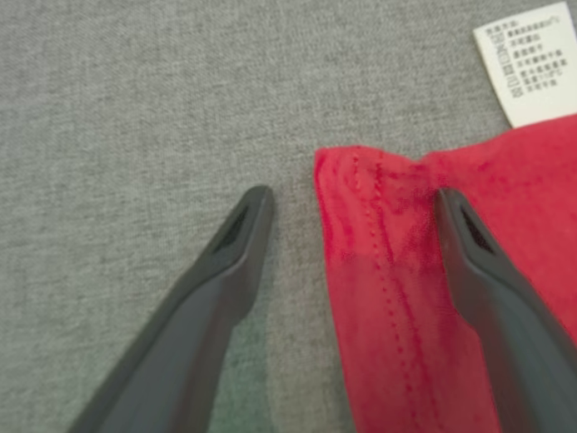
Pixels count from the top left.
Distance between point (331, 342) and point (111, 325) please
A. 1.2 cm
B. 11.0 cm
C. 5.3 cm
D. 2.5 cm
C
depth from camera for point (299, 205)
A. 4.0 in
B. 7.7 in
A
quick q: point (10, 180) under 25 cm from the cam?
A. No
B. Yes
B
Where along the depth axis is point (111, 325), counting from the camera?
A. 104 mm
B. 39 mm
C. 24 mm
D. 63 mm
A
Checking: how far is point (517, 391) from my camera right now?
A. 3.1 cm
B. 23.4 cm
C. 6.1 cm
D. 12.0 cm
C
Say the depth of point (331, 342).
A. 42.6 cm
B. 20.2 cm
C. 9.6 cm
C
